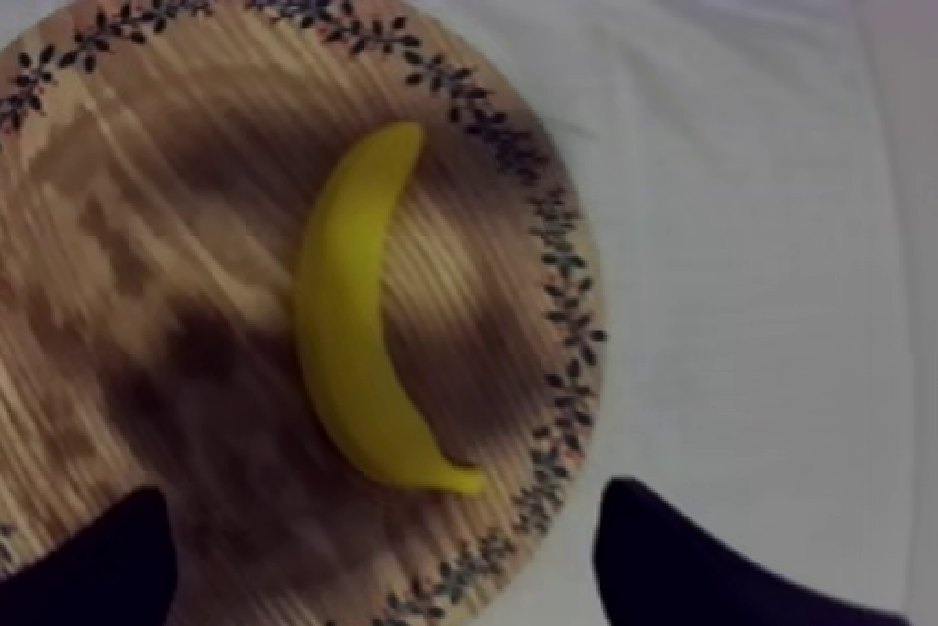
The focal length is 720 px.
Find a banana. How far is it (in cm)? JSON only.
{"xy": [377, 429], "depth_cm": 25.6}
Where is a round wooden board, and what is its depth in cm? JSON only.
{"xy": [138, 142], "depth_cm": 26.1}
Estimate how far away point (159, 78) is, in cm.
25.9
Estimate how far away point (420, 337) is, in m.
0.28
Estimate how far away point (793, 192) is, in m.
0.33
